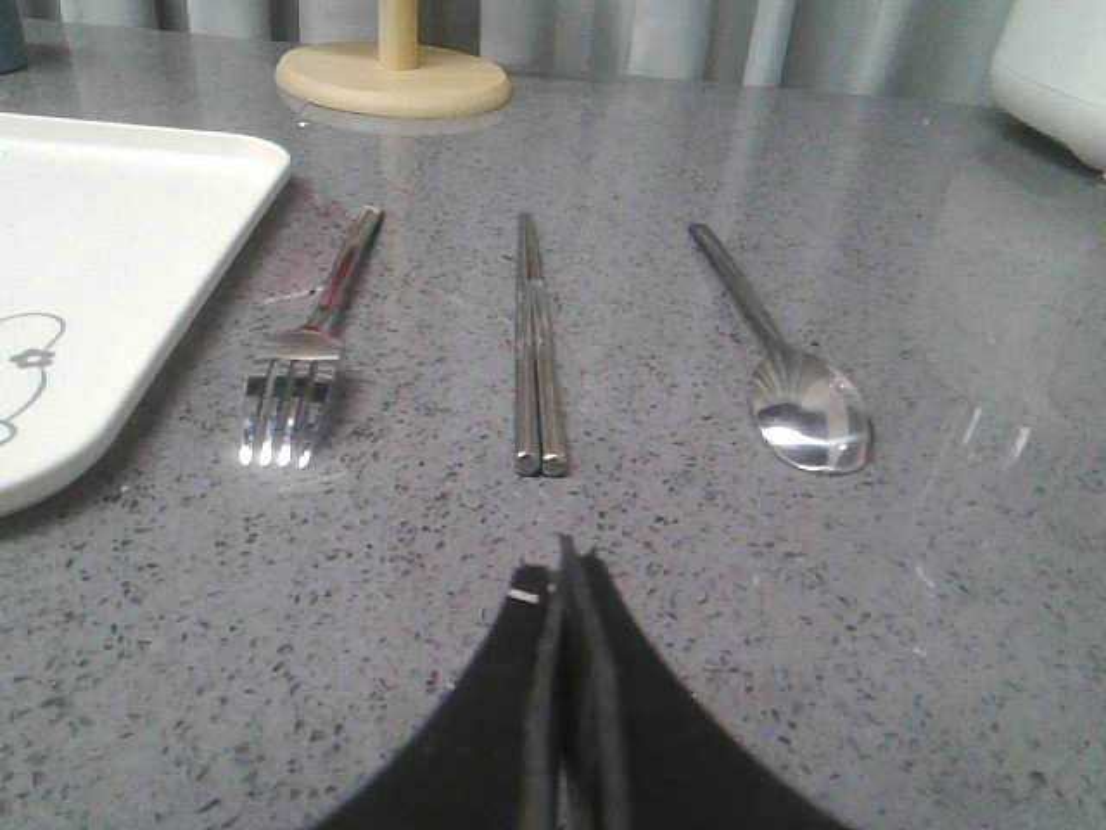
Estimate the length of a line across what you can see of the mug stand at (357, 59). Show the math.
Actual size ≈ 13.7 cm
Edge pixels: (280, 59), (486, 59)
Size in the image = 486 − 280 = 206 px
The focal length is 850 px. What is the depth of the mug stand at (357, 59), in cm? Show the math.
Distance = focal length × actual size / size in the image = 850 × 13.7 / 206 = 56.5 cm
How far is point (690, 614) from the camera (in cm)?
19.5
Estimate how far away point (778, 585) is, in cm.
20.5
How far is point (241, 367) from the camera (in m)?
0.263
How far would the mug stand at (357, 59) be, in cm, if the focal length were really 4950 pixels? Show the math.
Distance = focal length × actual size / size in the image = 4950 × 13.7 / 206 = 329.2 cm
